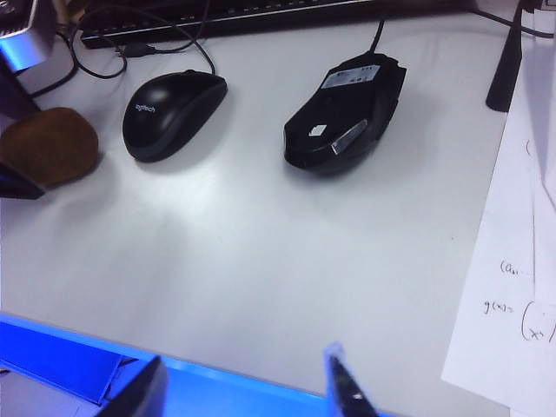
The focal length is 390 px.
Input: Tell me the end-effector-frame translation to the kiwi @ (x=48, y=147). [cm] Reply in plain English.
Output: In the end effector's own frame, reaching the kiwi @ (x=48, y=147) takes a move of 17.7 cm to the left, 3.9 cm down and 22.0 cm forward.
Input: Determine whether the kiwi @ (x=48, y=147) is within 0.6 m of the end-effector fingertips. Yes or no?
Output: Yes
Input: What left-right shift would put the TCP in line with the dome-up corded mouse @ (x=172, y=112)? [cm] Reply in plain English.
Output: The lateral offset of the dome-up corded mouse @ (x=172, y=112) from the gripper fingertips is 8.4 cm to the left.
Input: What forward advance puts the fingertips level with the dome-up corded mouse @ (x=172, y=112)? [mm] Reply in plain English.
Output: In the pointing direction, the distance still to close between the jaws and the dome-up corded mouse @ (x=172, y=112) is 243 mm.
